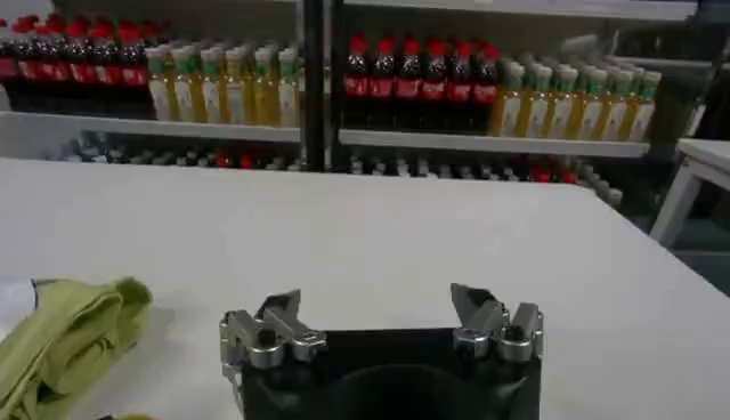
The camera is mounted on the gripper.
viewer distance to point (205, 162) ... 120 centimetres.
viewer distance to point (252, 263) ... 39 centimetres.
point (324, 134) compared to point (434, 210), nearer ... Point (434, 210).
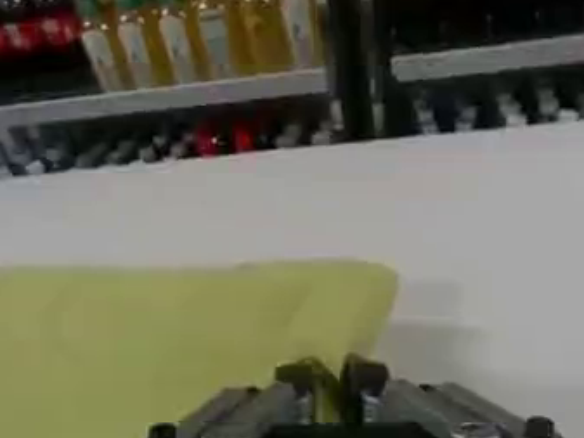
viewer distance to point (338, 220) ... 39 centimetres.
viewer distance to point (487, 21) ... 91 centimetres.
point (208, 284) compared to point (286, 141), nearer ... Point (208, 284).
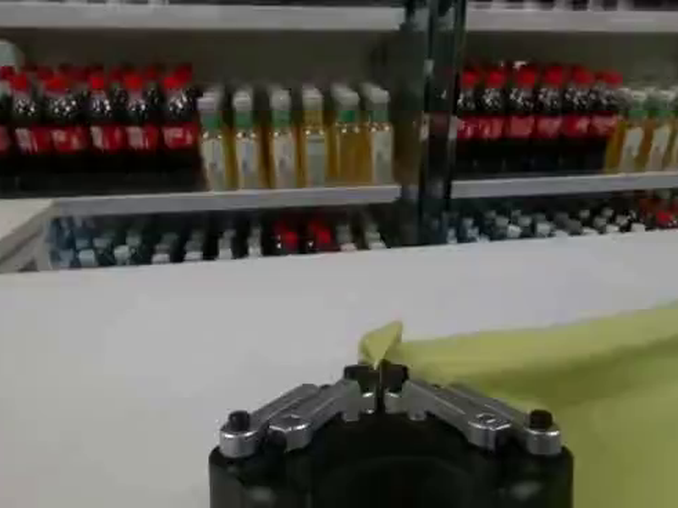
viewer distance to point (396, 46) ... 99 centimetres.
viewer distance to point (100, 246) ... 106 centimetres.
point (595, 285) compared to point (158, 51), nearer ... Point (595, 285).
